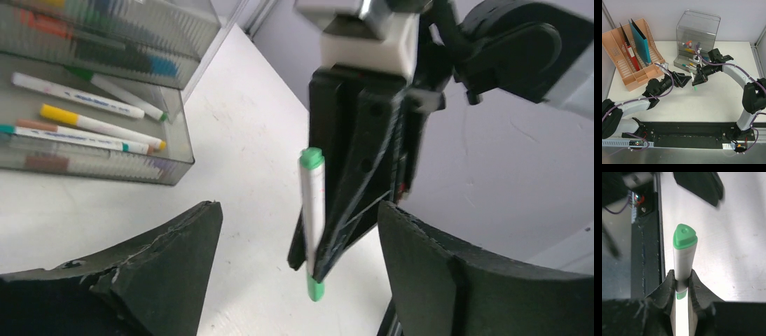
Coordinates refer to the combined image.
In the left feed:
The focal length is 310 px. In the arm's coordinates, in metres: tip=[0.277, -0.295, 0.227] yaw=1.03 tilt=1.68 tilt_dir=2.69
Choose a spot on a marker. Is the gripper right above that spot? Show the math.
Marker: at (312, 210)
Where the gripper would land: (143, 333)
Error right in the picture ≈ 0.021 m
Error up in the picture ≈ 0.020 m
Picture right, in the arm's axes = (cos(yaw), sin(yaw)) = (cos(1.03), sin(1.03)) = (0.515, 0.857)
Picture up, in the arm's axes = (-sin(yaw), cos(yaw)) = (-0.857, 0.515)
Move = error right × picture right + error up × picture up = 0.021 × (0.515, 0.857) + 0.020 × (-0.857, 0.515) = (-0.006, 0.028) m
Goal = tip + move = (0.277, -0.295) + (-0.006, 0.028) = (0.271, -0.267) m
Length of the move = √((-0.006)² + 0.028²) = 0.029 m
Lined up (within 0.02 m)? 0.029 ≥ 0.02, so no
